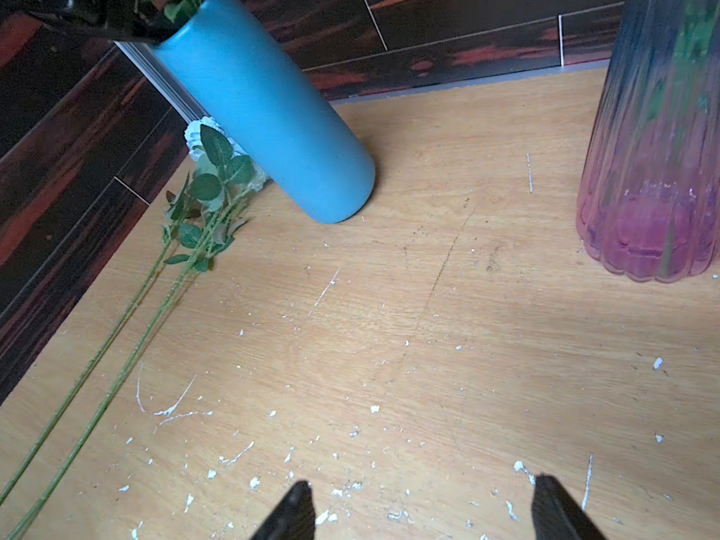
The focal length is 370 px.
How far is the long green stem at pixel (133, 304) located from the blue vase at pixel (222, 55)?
Around 0.360 m.
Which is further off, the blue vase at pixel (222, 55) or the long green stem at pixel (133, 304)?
The long green stem.
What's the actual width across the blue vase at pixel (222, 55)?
Around 0.085 m.
